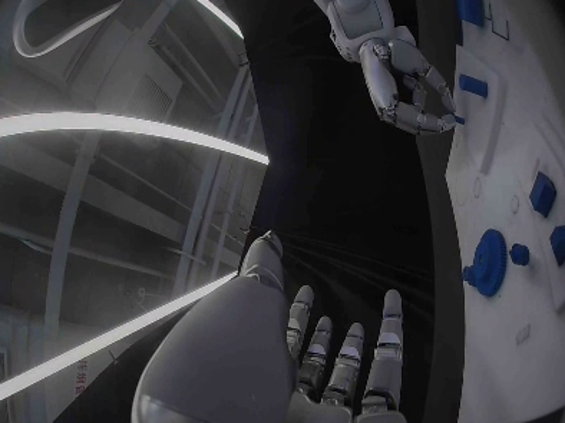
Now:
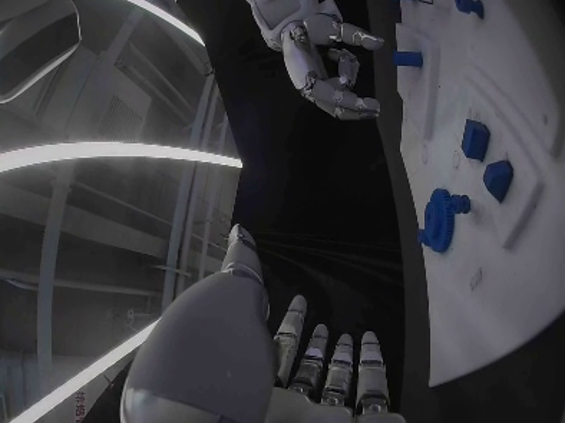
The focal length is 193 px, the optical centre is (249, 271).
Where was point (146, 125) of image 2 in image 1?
[175, 108]
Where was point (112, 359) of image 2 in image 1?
[119, 334]
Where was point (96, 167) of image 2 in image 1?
[122, 142]
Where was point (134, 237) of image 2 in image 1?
[152, 217]
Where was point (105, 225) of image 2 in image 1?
[125, 201]
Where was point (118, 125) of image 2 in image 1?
[147, 103]
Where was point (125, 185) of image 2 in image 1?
[149, 164]
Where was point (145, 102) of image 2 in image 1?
[176, 85]
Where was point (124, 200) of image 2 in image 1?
[146, 178]
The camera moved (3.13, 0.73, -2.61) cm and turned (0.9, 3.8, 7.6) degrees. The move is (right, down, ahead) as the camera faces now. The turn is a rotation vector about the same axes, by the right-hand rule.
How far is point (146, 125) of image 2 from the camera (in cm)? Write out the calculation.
Match in image 1: (175, 108)
Lens distortion: too large to triangulate
Estimated depth ~ 213.6 cm
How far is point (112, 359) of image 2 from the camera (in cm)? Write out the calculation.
Match in image 1: (119, 334)
Lens distortion: too large to triangulate
Estimated depth ~ 143.1 cm
